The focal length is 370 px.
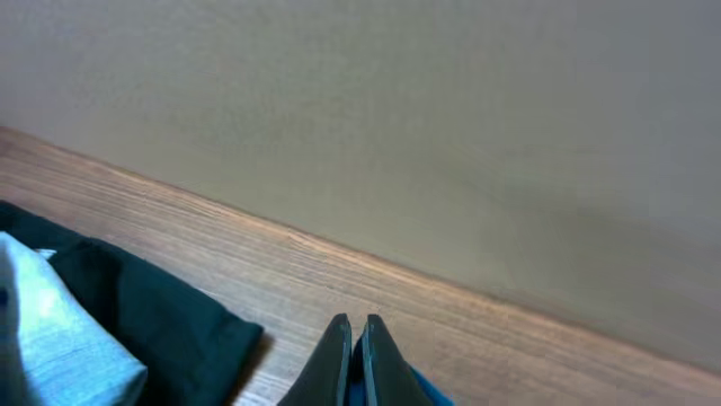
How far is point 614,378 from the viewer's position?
0.226 meters

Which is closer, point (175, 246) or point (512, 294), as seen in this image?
point (512, 294)

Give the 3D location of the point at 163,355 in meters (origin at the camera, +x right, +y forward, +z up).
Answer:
(-0.119, 0.218, -0.092)

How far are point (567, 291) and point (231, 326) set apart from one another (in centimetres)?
21.5

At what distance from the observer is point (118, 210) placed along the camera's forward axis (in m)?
0.320

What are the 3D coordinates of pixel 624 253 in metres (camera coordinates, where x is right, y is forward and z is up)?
(0.139, 0.191, -0.026)

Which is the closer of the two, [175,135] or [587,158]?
[587,158]

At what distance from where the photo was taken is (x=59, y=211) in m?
0.318

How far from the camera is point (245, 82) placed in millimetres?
209

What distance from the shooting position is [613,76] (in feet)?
0.442

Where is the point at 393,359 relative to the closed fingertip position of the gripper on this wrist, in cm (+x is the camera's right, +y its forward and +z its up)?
(0.7, -2.6, 0.4)

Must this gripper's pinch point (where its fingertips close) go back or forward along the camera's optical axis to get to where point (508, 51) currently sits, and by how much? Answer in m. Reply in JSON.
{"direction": "forward", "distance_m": 0.048}

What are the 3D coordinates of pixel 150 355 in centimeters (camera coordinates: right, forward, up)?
(-12.7, 21.8, -9.2)

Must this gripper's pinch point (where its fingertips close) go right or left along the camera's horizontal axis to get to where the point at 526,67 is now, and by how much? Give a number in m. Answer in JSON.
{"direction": "right", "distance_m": 0.067}

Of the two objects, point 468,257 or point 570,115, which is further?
point 468,257

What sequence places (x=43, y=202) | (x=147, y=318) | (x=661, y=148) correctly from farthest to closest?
(x=43, y=202)
(x=147, y=318)
(x=661, y=148)

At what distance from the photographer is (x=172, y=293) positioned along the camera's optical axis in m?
0.250

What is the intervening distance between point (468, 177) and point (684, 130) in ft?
0.292

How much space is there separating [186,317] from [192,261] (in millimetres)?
58

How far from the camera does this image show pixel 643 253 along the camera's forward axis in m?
0.186

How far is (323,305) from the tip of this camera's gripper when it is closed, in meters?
0.171

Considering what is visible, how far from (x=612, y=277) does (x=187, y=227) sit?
0.308 m

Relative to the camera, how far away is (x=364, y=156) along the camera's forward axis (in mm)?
214

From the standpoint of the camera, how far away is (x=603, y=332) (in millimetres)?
246

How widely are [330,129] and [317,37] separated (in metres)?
0.052

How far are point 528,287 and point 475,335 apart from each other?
0.157 feet

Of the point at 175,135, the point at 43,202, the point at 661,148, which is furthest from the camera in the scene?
the point at 43,202
